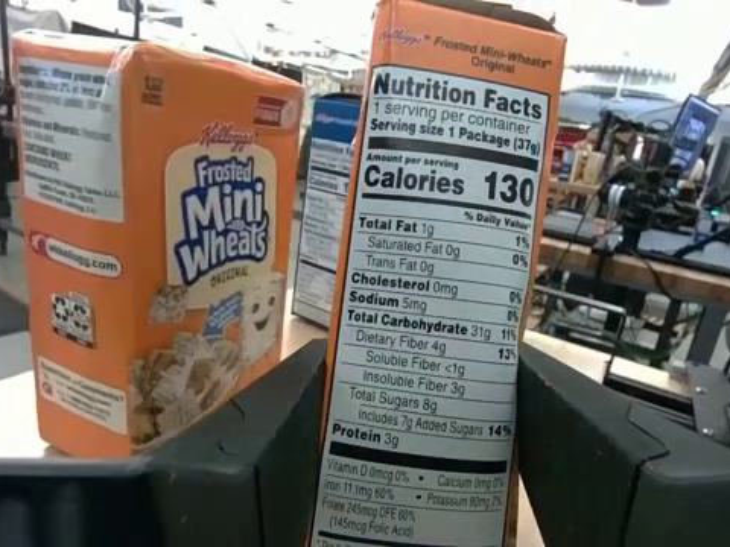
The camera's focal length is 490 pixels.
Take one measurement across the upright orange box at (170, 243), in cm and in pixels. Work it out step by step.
Real size ≈ 7.9 cm
Edges: (26, 243), (289, 243)
Apparent size = 289 - 26 = 263 px
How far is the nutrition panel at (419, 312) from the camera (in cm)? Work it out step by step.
Real size ≈ 3.3 cm
Edges: (341, 304), (519, 324)
Apparent size = sqrt((519 - 341)^2 + (324 - 304)^2) = 179 px
Depth = focal length * real size / apparent size = 490 * 3.3 / 179 = 9.0 cm
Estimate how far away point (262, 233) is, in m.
0.165
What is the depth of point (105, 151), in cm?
11.2
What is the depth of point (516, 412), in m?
0.092
